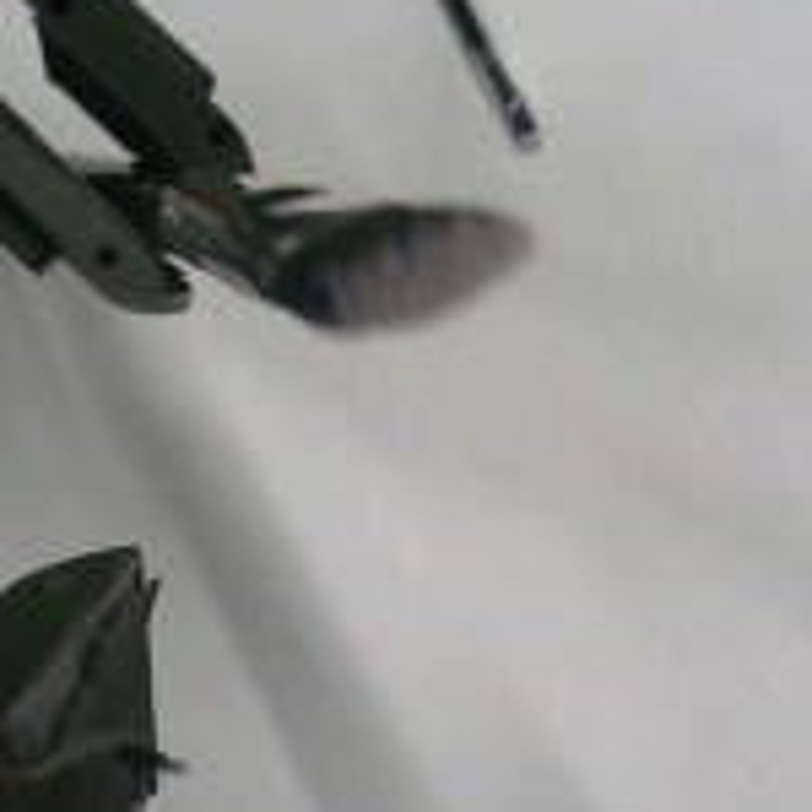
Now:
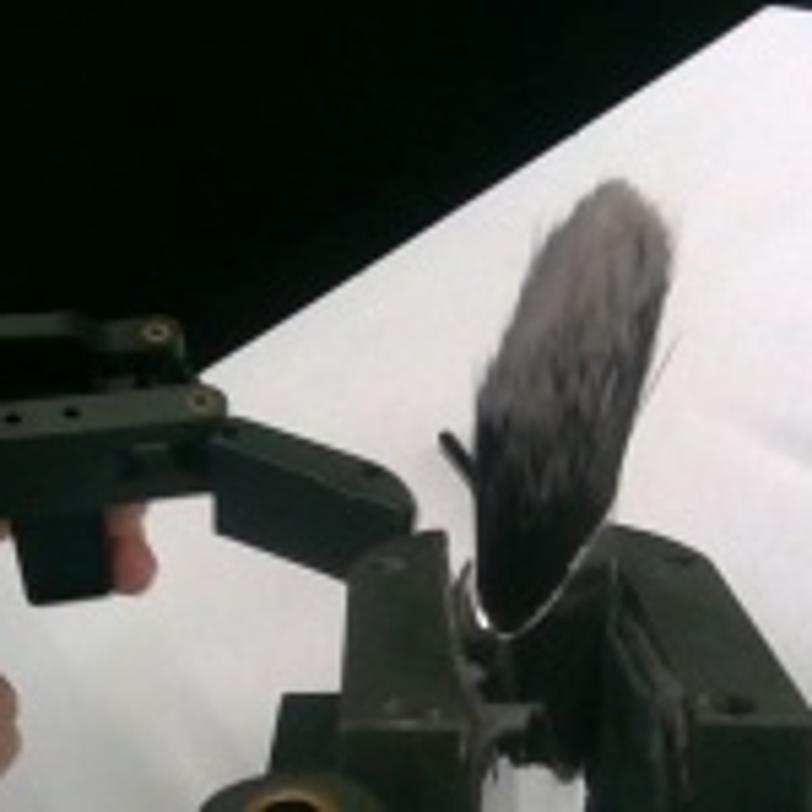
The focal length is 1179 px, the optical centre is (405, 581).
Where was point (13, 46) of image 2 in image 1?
out of view
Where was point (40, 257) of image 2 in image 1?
out of view
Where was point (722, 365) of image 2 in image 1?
out of view
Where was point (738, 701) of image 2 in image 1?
on the gripper
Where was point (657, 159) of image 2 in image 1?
out of view
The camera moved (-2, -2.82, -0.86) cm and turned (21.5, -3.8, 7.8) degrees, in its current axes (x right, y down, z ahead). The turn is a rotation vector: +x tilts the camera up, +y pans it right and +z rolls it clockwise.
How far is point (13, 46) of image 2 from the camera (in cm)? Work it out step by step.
Same point in image 1: out of view, so can't triangulate
Depth by eye ≈ 105.9 cm
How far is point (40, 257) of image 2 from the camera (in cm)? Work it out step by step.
Same point in image 1: out of view, so can't triangulate
Depth by eye ≈ 115.2 cm
